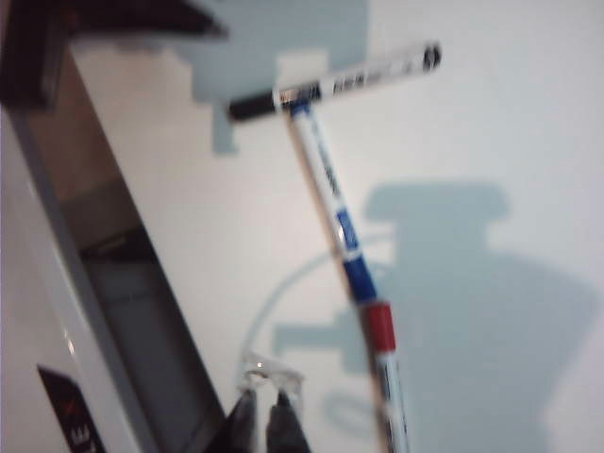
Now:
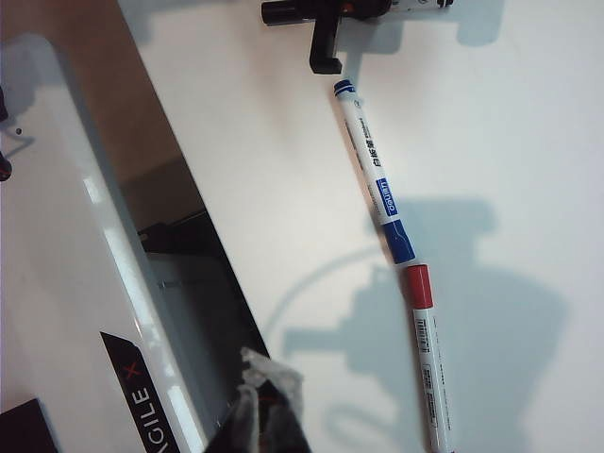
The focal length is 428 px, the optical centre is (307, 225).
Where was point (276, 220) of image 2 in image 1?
[227, 252]
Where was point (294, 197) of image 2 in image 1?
[247, 228]
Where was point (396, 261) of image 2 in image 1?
[354, 303]
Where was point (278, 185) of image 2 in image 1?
[230, 214]
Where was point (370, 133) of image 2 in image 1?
[329, 163]
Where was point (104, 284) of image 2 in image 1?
[41, 315]
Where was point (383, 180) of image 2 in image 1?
[343, 213]
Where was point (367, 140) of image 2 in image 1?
[326, 170]
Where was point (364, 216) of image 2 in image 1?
[322, 251]
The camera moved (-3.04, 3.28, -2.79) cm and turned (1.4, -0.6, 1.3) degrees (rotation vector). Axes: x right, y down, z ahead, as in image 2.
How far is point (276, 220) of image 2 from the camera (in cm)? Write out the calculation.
Same point in image 1: (227, 252)
Lens distortion: small
Corrected for the turn = (227, 252) rotated by (-1.4, 0.6, -1.3) degrees = (232, 264)
Parallax in x = 232 - 276 = -44 px
Pixels from centre = 232 - 307 = -75 px
Depth = (focal length * move right - pixels from centre * move ahead) / parallax = (428 * (-3.04) - (-75) * (-2.79)) / (-44) = (-1301.12 - 209.25) / (-44) = -1510.37 / (-44) = 34.3 cm
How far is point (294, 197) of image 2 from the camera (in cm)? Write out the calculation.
Same point in image 1: (247, 228)
Lens distortion: small
Corrected for the turn = (247, 228) rotated by (-1.4, 0.6, -1.3) degrees = (252, 240)
Parallax in y = 240 - 197 = 43 px
Pixels from centre = 240 - 225 = 15 px
Depth = (focal length * move down - pixels from centre * move ahead) / parallax = (428 * 3.28 - 15 * (-2.79)) / 43 = (1403.84 - (-41.85)) / 43 = 1445.69 / 43 = 33.6 cm
